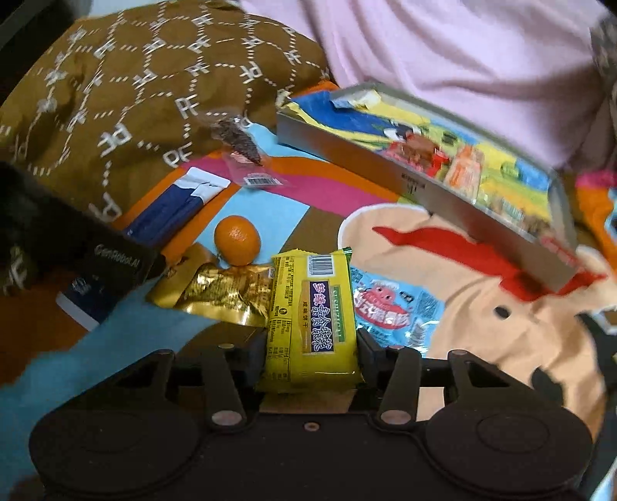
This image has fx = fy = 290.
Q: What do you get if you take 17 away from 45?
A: Taking 17 away from 45 leaves 28.
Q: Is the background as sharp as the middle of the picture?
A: No, the background looks softer and blurrier than the packets in the middle.
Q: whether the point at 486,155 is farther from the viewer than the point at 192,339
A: Yes
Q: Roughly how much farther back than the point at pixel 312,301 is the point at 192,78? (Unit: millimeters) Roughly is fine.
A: About 115 mm
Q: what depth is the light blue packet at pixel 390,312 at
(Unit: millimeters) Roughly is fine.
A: About 195 mm
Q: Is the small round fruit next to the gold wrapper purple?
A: No, it's orange.
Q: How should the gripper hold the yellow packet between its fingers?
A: Close gently on its sides so that the soft wrapper and its contents aren't crushed.
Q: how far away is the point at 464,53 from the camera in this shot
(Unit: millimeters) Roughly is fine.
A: About 346 mm
